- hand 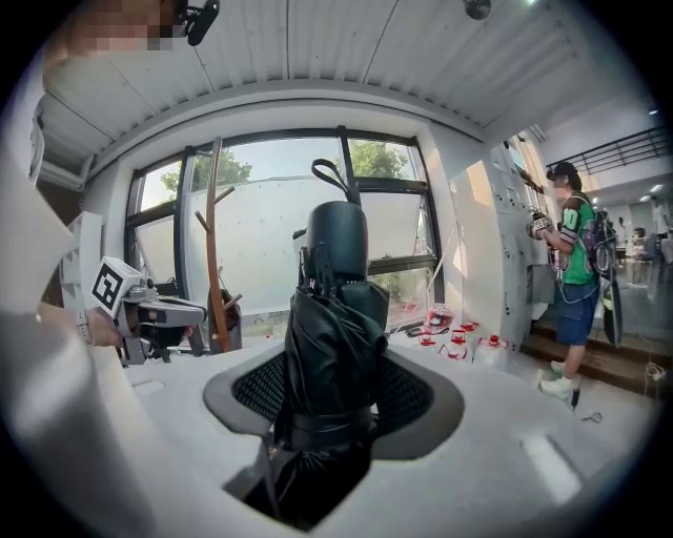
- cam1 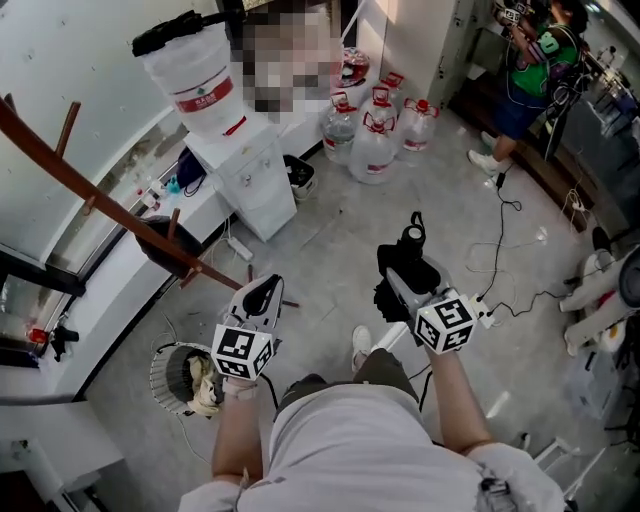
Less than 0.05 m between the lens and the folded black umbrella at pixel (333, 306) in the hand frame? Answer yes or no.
No.

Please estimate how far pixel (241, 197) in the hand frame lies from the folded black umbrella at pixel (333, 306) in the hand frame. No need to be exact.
Around 1.6 m.

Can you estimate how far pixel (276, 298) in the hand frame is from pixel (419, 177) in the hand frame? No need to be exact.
Around 2.0 m.

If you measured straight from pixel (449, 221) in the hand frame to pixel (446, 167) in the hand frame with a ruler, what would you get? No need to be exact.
Around 0.6 m.

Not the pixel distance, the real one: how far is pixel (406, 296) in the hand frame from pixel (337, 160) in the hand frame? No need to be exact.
Around 1.7 m.

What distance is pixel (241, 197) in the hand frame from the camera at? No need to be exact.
Around 1.3 m.

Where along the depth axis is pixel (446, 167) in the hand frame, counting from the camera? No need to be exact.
Around 1.2 m.

